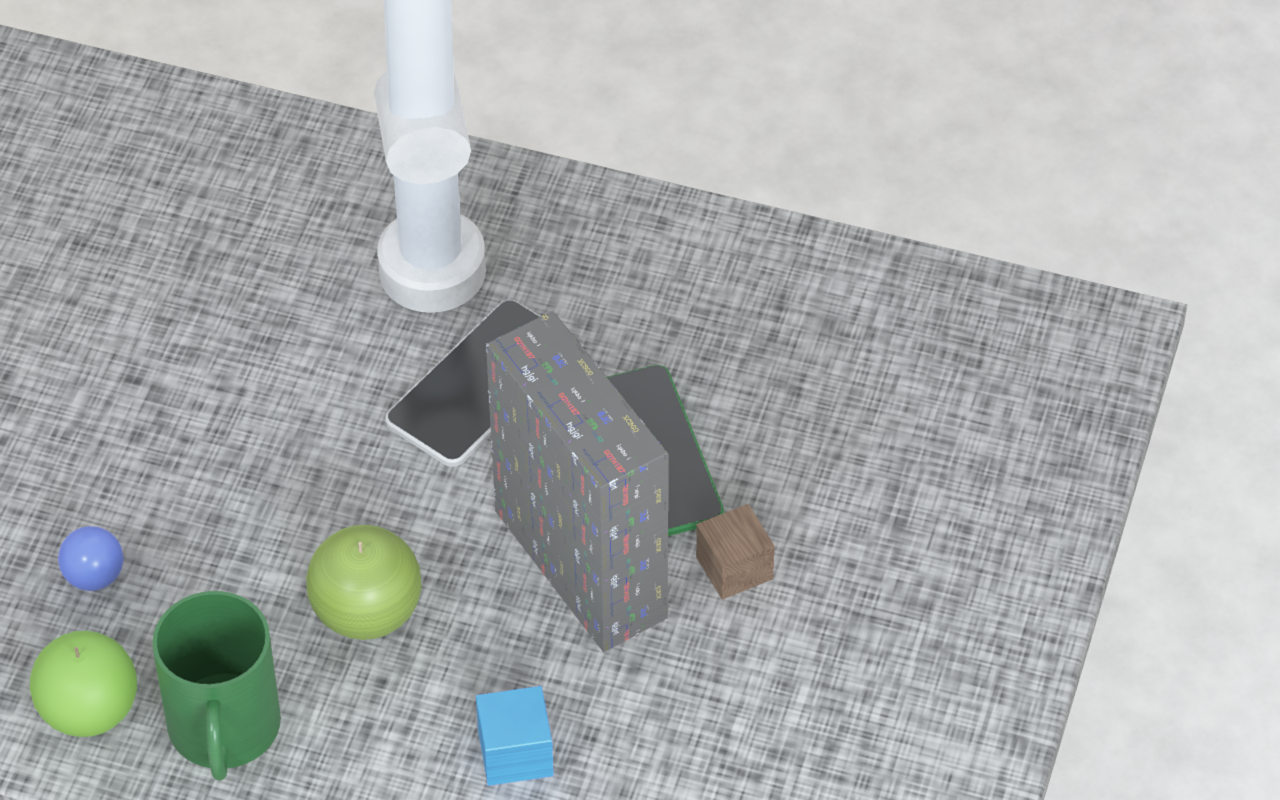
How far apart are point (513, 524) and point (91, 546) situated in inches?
12.17

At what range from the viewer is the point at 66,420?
10.026ft

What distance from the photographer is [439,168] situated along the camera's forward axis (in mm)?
2992

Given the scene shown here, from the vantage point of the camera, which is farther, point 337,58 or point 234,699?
point 337,58

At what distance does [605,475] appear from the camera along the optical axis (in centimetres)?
277.1

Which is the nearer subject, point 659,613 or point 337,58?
point 659,613

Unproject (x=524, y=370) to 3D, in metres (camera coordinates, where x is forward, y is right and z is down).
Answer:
(2.827, -0.081, -0.021)

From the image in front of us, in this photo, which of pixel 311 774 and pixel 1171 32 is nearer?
pixel 311 774

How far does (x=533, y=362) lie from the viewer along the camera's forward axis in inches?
111.46

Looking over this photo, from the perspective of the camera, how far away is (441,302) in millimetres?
3105

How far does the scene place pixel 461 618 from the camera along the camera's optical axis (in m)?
2.94

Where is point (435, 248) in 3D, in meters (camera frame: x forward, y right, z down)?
(3.081, -0.156, -0.116)

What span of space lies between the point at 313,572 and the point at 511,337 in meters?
0.23

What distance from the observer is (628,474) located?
277.3cm

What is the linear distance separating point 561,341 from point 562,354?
0.038 feet

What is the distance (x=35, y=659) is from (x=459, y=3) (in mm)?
1657

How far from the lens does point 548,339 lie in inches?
111.95
